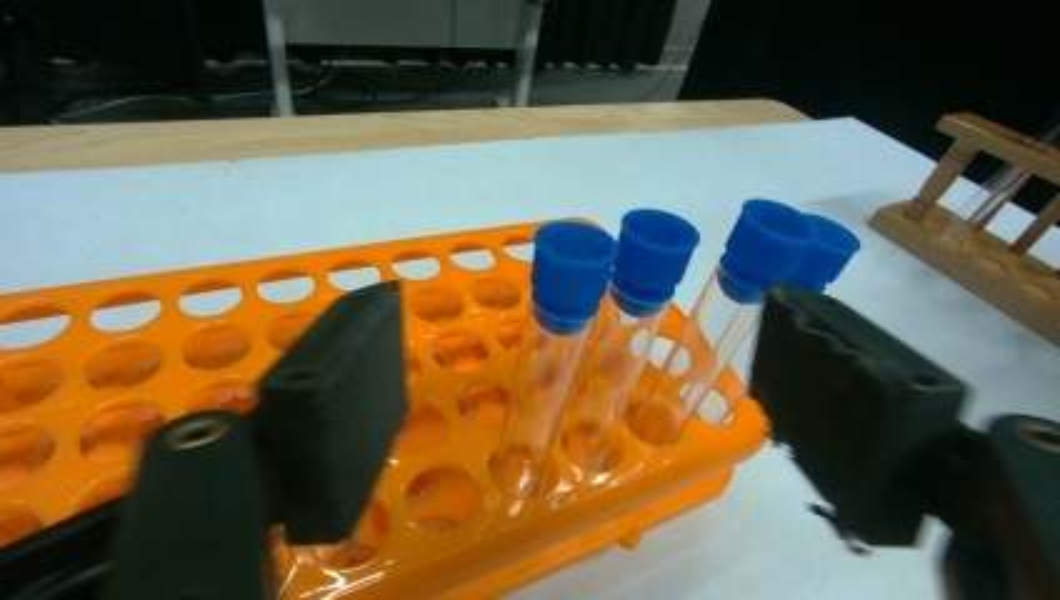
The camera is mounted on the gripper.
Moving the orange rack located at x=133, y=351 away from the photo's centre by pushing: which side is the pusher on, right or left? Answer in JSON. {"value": "right"}
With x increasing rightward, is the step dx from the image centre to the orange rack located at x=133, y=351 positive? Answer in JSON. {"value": "no"}
